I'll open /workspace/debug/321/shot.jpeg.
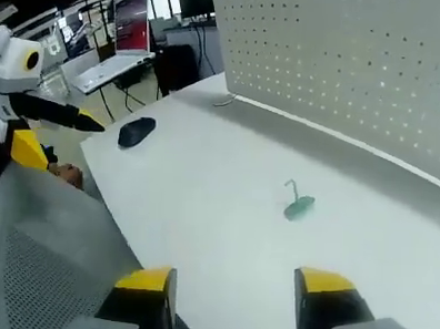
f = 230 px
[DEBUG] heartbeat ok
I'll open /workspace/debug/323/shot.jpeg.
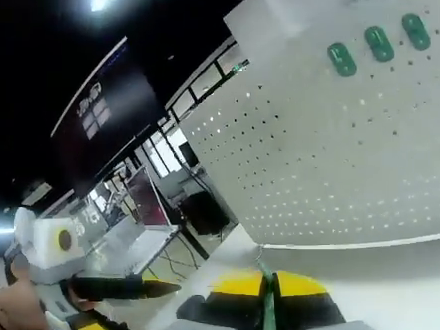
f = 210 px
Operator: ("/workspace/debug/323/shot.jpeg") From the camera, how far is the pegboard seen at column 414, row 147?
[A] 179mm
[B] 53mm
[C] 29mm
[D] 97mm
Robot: A
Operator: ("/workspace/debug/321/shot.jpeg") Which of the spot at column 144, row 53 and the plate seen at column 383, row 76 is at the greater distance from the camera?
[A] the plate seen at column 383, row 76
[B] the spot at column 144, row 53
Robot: B
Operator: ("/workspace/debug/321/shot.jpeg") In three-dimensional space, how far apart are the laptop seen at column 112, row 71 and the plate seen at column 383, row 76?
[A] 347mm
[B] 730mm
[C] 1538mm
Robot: B
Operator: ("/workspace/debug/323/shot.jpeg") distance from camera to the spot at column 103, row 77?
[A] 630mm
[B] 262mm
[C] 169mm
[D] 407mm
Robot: A
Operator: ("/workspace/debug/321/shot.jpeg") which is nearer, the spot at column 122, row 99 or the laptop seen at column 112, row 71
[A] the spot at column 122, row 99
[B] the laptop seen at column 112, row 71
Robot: B
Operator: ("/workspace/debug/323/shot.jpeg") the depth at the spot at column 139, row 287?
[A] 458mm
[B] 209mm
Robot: B
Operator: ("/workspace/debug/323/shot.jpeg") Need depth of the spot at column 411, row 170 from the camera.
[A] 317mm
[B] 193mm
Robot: B
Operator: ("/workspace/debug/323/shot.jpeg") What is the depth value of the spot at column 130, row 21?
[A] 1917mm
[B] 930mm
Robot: A
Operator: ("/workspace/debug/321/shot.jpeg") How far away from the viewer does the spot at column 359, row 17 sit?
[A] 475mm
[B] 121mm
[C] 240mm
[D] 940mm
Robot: C
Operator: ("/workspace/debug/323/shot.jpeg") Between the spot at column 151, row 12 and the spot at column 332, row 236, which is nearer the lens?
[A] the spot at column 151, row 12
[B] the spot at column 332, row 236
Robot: B
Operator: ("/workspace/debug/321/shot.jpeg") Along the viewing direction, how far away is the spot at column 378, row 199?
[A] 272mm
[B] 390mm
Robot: A
